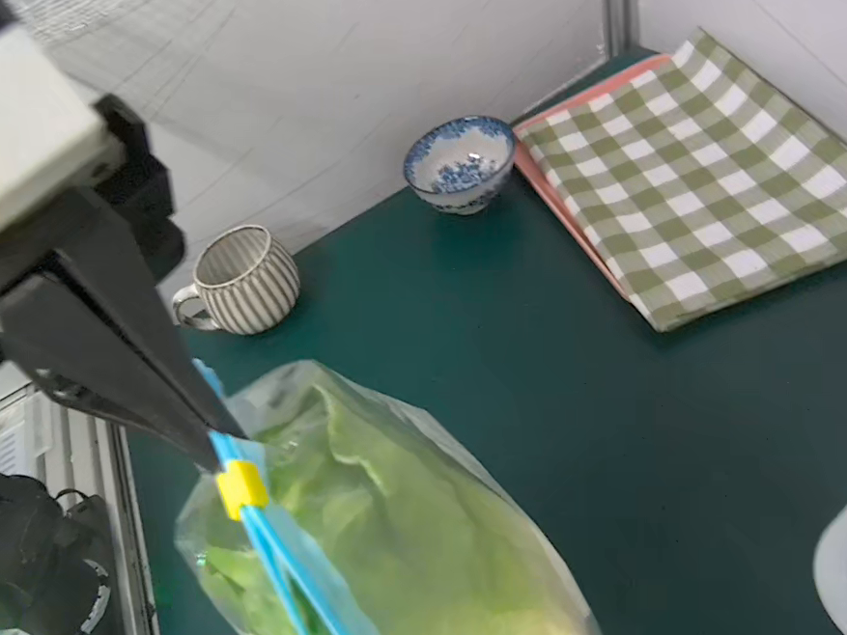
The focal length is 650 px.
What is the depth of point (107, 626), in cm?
52.9
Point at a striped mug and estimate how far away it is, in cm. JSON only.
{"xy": [244, 277], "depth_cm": 64.4}
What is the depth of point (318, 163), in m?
0.749
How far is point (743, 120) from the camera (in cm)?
65.7
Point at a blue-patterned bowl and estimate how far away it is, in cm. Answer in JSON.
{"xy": [458, 161], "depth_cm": 72.2}
